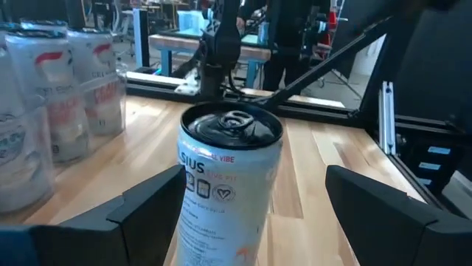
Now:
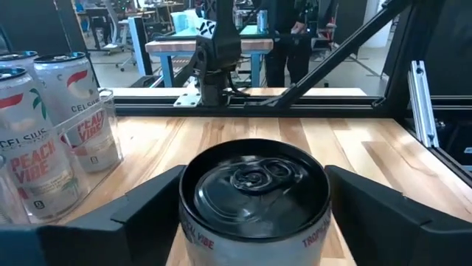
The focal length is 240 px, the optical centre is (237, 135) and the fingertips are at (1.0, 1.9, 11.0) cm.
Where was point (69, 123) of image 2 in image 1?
[90, 84]
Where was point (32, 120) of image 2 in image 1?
[64, 76]
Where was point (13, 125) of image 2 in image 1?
[50, 76]
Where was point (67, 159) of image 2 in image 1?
[83, 115]
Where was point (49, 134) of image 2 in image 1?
[74, 90]
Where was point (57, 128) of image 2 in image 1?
[81, 87]
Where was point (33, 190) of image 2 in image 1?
[54, 135]
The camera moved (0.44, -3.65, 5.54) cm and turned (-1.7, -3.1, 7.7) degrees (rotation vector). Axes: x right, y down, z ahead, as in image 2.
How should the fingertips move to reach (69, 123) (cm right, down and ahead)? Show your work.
Match in image 1: (90, 84)
Lens distortion: small
Without the rotation = (90, 84) rotated by (1.7, 3.1, -7.7) degrees = (101, 97)
Shift in x = 101 - 69 = 32 px
Pixels from centre = 101 - 237 = -136 px
Depth = (focal length × move right - pixels from centre × move ahead) / shift = (240 × 0.44 - (-136) × 5.54) / 32 = (105.6 - (-753.44)) / 32 = 859.04 / 32 = 26.8 cm
Right of the camera ≈ -19.0 cm
Down from the camera ≈ -1.4 cm
Offset = (right, down, depth) - fingertips = (-19.0, -1.4, 26.8) - (1.0, 1.9, 11.0) = (-20.0, -3.3, 15.8) cm
Would the fingertips close on that exact spot? no
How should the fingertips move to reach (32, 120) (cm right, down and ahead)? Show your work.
Match in image 1: (64, 76)
Lens distortion: small
Without the rotation = (64, 76) rotated by (1.7, 3.1, -7.7) degrees = (75, 93)
Shift in x = 75 - 32 = 43 px
Pixels from centre = 75 - 237 = -162 px
Depth = (focal length × move right - pixels from centre × move ahead) / shift = (240 × 0.44 - (-162) × 5.54) / 43 = (105.6 - (-897.48)) / 43 = 1003.08 / 43 = 23.3 cm
Right of the camera ≈ -20.2 cm
Down from the camera ≈ -1.4 cm
Offset = (right, down, depth) - fingertips = (-20.2, -1.4, 23.3) - (1.0, 1.9, 11.0) = (-21.2, -3.3, 12.3) cm
Would the fingertips close on that exact spot? no
